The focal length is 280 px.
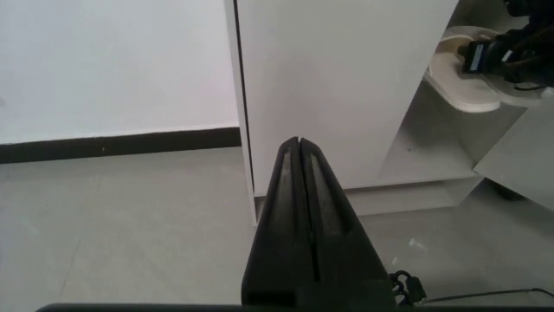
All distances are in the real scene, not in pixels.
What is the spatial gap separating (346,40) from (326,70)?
41 millimetres

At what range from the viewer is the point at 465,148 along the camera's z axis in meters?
0.607

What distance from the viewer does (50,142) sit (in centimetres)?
69.7

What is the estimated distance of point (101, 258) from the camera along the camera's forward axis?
1.962 ft

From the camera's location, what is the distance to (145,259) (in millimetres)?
599

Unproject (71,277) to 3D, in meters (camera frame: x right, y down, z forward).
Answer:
(-0.418, 0.246, 0.576)

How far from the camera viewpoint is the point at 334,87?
366mm

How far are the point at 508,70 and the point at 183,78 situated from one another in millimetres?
568

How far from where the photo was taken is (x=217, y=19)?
21.03 inches

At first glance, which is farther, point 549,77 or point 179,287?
point 179,287

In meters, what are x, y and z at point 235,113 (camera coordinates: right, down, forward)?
(-0.100, -0.110, 0.704)

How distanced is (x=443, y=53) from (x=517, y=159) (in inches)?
10.06

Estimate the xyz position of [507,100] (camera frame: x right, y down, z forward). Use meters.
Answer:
(0.318, -0.079, 0.383)

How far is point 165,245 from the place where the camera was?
0.616m

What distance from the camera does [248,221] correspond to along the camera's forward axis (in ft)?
2.141

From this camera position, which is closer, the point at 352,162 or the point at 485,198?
the point at 352,162

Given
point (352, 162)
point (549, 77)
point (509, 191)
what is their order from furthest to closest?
point (509, 191) > point (352, 162) > point (549, 77)

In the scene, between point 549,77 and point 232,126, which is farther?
point 232,126

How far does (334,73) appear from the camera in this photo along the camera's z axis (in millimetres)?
350

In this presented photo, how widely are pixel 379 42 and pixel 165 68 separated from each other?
448mm

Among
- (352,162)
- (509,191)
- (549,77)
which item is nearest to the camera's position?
(549,77)

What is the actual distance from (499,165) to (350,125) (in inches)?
13.37

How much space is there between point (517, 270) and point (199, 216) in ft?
2.326
